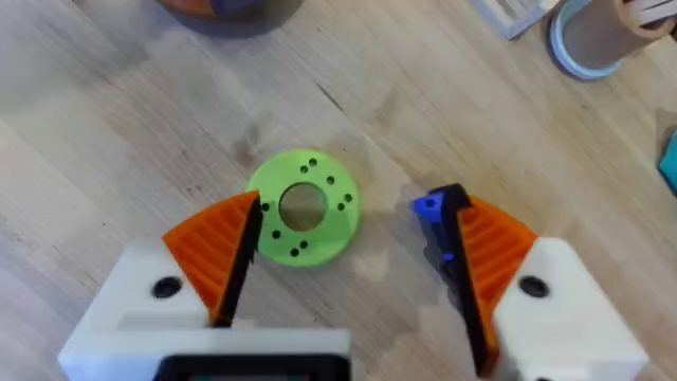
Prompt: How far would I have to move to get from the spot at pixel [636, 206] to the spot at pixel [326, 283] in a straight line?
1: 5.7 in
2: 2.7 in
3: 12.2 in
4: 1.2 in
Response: 3

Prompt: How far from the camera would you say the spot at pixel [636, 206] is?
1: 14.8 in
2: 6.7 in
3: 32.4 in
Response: 1

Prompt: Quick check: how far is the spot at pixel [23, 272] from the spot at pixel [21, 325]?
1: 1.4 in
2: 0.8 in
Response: 1

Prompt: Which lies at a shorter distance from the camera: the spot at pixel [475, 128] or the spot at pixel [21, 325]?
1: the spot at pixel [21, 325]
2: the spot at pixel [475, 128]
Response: 1

